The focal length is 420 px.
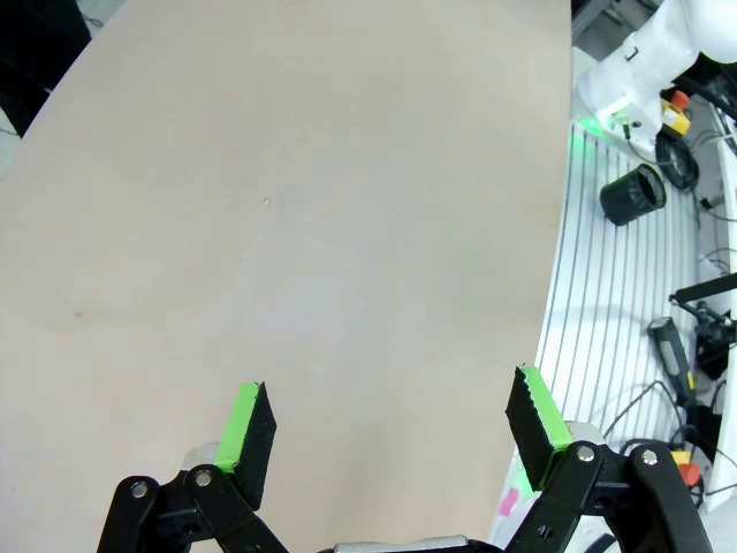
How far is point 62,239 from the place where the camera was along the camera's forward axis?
324 mm

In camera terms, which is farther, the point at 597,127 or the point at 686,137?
the point at 686,137

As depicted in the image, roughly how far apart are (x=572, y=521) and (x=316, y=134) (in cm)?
40.2

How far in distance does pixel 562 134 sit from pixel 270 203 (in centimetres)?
38.8

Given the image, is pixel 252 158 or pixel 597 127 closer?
pixel 252 158

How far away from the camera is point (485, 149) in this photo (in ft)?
1.476

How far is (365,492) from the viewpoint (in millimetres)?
340

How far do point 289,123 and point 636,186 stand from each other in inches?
22.57

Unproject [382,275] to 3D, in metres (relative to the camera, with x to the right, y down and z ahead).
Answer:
(0.014, -0.006, 0.388)

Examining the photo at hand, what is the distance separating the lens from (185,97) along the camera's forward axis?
382mm

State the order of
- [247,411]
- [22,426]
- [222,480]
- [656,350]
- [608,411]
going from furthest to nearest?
[656,350] → [608,411] → [22,426] → [247,411] → [222,480]

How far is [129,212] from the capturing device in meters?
0.345

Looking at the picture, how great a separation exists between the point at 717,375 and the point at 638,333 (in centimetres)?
24.1

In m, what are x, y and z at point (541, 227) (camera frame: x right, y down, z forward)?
(0.198, -0.063, 0.445)

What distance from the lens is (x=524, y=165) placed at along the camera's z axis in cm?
45.9

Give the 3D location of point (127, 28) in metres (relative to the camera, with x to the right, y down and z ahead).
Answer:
(-0.296, -0.313, 0.383)

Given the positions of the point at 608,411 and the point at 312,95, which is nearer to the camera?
the point at 312,95

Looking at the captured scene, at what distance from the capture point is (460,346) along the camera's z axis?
0.390 meters

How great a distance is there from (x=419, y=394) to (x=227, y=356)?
175mm

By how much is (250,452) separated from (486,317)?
1.087 feet

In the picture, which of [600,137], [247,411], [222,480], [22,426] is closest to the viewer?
[222,480]

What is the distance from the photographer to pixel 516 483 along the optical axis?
1.669ft

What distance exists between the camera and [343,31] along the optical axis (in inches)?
17.52
